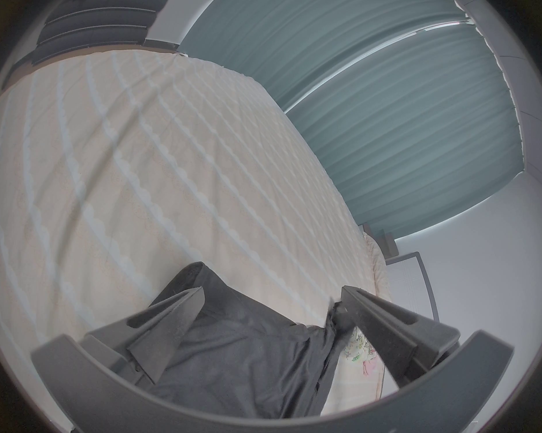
Of the surface at (254, 325) and the surface at (253, 186), the camera is farther from the surface at (253, 186).
From the viewpoint of this photo, the surface at (152, 194) is 18.0 centimeters away.
From where the picture was taken, the surface at (320, 289) is about 39.7 centimeters away.
Seen from the camera, the surface at (295, 132) lies at a depth of 87.9 centimeters.
From where the picture was taken, the surface at (396, 208) is about 128.6 centimeters away.
The actual distance between the surface at (396, 208) and the surface at (295, 132) is close to 130.9 centimeters.
A straight line from the surface at (254, 325) to the surface at (320, 289) would be 25.7 centimeters long.
